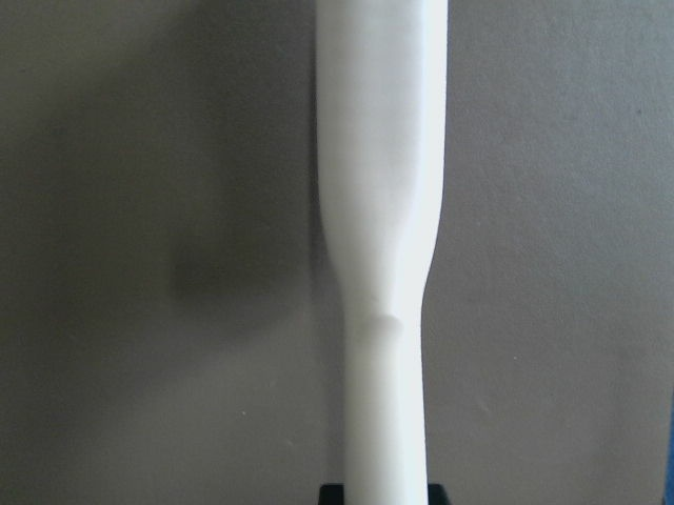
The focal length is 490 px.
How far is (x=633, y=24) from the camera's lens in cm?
21.6

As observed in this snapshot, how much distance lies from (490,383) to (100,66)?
0.225 m

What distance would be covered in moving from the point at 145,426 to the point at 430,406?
0.432 ft

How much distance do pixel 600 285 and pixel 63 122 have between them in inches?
9.93

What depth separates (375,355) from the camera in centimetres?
12.3

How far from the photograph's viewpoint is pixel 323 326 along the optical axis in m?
0.223

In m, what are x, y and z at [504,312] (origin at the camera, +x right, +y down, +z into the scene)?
(0.077, 0.029, 0.224)

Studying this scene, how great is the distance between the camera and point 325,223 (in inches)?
5.44

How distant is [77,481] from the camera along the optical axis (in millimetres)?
225

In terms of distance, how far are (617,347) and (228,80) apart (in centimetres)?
21.5

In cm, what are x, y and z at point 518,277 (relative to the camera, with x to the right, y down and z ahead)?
(8.2, 1.2, 22.3)

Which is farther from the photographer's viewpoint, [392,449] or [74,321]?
[74,321]

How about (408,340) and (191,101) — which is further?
(191,101)

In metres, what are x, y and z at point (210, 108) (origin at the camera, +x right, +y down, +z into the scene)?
(-0.057, -0.063, 0.215)

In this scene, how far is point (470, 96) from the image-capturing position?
21.6 centimetres

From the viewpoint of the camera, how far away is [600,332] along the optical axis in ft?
0.739

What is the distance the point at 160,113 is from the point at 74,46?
47 mm

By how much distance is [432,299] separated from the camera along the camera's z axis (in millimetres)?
223

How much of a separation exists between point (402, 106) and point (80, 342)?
18.0 cm

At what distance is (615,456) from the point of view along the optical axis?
22.9 cm
